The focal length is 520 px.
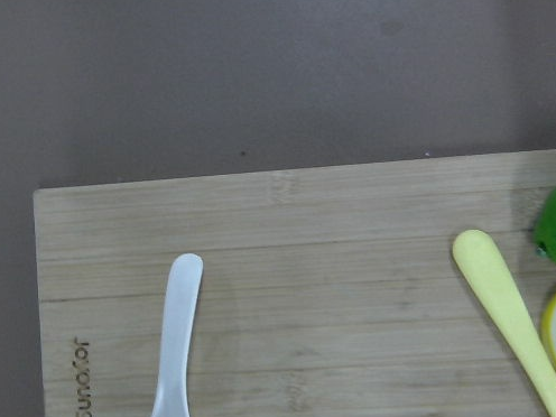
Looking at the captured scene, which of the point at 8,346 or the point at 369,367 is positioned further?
the point at 8,346

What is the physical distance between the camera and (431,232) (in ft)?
0.924

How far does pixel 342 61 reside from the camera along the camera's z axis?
306 millimetres

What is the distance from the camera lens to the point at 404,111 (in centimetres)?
30.2

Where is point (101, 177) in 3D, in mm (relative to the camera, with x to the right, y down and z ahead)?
(-106, -18, 308)

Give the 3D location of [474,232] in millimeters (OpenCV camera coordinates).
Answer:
(102, 13, 274)

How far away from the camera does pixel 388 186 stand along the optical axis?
28.4 cm

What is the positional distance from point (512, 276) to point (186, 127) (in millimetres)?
200

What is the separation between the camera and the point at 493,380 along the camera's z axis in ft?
0.904

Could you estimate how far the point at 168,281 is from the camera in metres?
0.284

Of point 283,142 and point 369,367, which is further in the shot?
point 283,142

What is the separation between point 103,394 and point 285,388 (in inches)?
3.98

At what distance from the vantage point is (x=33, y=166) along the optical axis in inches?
12.19

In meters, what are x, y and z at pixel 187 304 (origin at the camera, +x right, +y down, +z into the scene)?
(-0.049, 0.053, 0.281)

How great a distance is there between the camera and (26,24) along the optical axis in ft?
1.033

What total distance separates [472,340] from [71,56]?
0.927 ft

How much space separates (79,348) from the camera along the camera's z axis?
0.935ft

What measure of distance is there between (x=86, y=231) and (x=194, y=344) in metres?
0.088

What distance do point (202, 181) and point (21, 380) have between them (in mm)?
162

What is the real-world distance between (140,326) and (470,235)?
0.184 m

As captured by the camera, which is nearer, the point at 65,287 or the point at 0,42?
the point at 65,287
